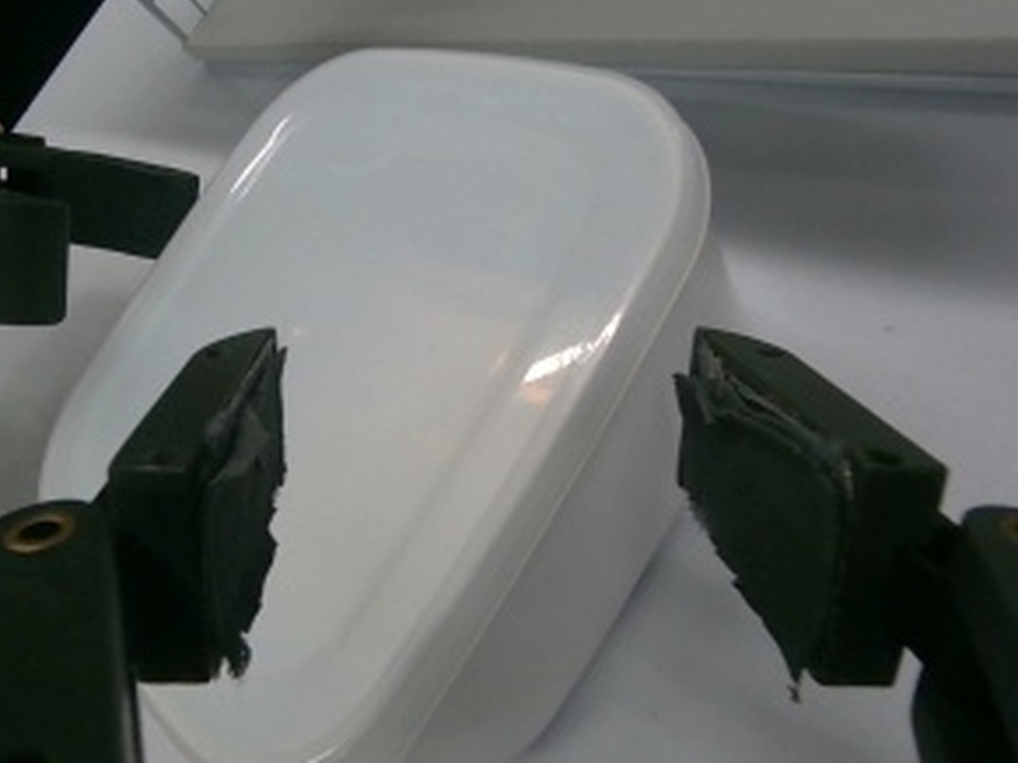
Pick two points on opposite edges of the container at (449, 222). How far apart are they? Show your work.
True size ≈ 12.3 cm
Edges: (162, 259), (643, 566)
Size in pixels = √((643 - 162)² + (566 - 259)²) = 571 px
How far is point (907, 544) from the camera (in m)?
0.065
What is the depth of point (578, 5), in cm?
21.4
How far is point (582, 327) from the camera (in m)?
0.108
